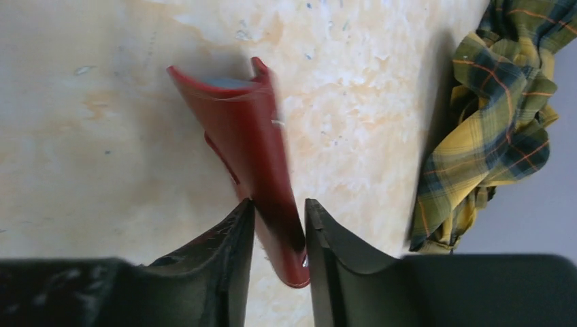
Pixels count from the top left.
Question: Say the depth of the surface at [93, 239]. (Unit: millimeters) Roughly is fine. Tell me briefly.
Answer: 140 millimeters.

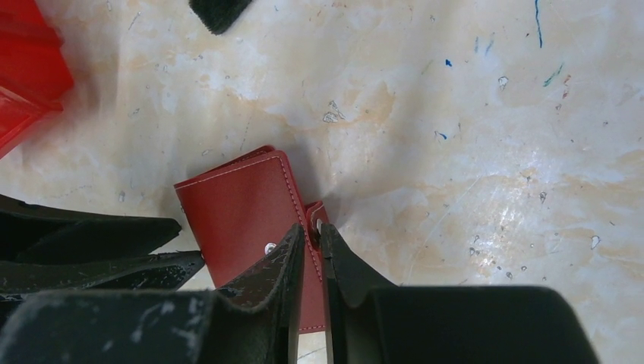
Question: Say the depth of the surface at [317, 230]. (Unit: millimeters) Roughly is fine. Tell me briefly.
Answer: 172 millimeters.

